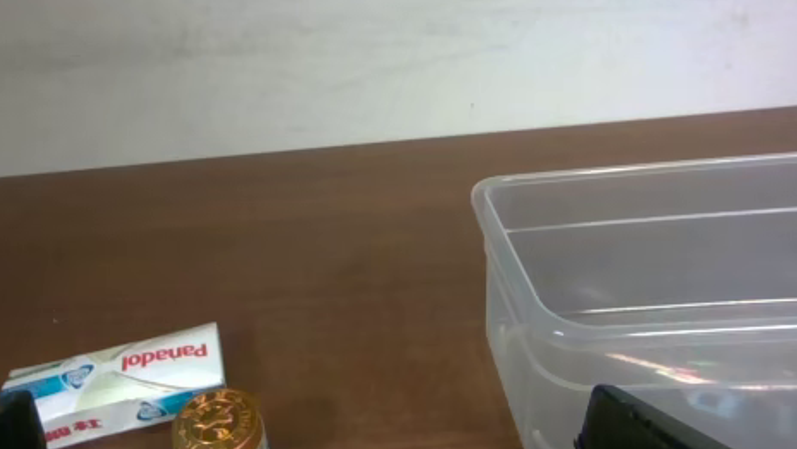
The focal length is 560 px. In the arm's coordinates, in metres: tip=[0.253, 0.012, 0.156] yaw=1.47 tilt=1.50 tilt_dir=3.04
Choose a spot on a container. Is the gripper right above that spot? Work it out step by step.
Container: at (677, 270)
Going straight down, the gripper lands: below the image
Gap right in the image ~ 0.200 m
Gap up in the image ~ 0.201 m
Image right, in the arm's axes = (cos(yaw), sin(yaw)) = (cos(1.47), sin(1.47)) = (0.101, 0.995)
Image up, in the arm's axes = (-sin(yaw), cos(yaw)) = (-0.995, 0.101)
Move = gap right * image right + gap up * image up = 0.200 * (0.101, 0.995) + 0.201 * (-0.995, 0.101) = (-0.180, 0.219) m
New position = tip + move = (0.253, 0.012) + (-0.180, 0.219) = (0.073, 0.231) m
Distance to move = sqrt((-0.180)**2 + 0.219**2) = 0.283 m
Lined up (within 0.02 m)? 0.283 >= 0.02, so no
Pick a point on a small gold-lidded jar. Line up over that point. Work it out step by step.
Small gold-lidded jar: at (219, 434)
Going straight down, the gripper lands: below the image
Gap right in the image ~ -0.053 m
Gap up in the image ~ 0.095 m
Image right, in the arm's axes = (cos(yaw), sin(yaw)) = (cos(1.47), sin(1.47)) = (0.101, 0.995)
Image up, in the arm's axes = (-sin(yaw), cos(yaw)) = (-0.995, 0.101)
Move = gap right * image right + gap up * image up = -0.053 * (0.101, 0.995) + 0.095 * (-0.995, 0.101) = (-0.100, -0.043) m
New position = tip + move = (0.253, 0.012) + (-0.100, -0.043) = (0.153, -0.031) m
Distance to move = sqrt((-0.100)**2 + (-0.043)**2) = 0.109 m
Already lined up (within 0.02 m)? 0.109 >= 0.02, so no
